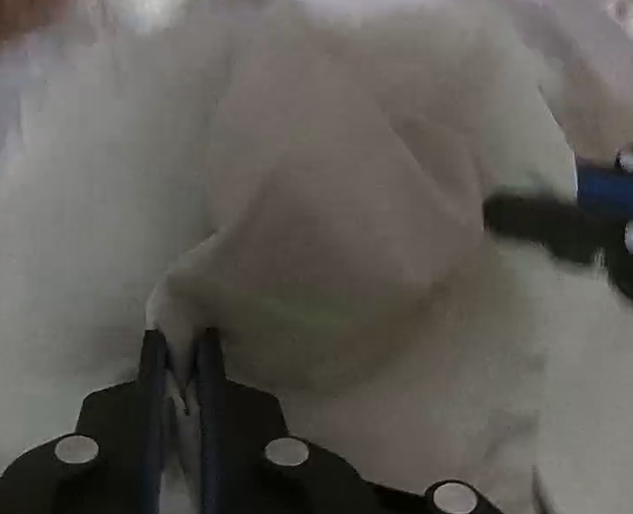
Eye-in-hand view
Of the surface at (599,140) and the surface at (322,473), the lower depth value goes to the surface at (322,473).
The segment joining the surface at (120,5) and the surface at (253,433) has a length of 13.8 in.
Going straight from the surface at (94,496) to the surface at (322,473) covers 1.3 in.
The estimated depth of the surface at (94,496) from the camera is 2.7 in.
Along the camera's viewing axis, the surface at (18,87) is 8.1 in out.
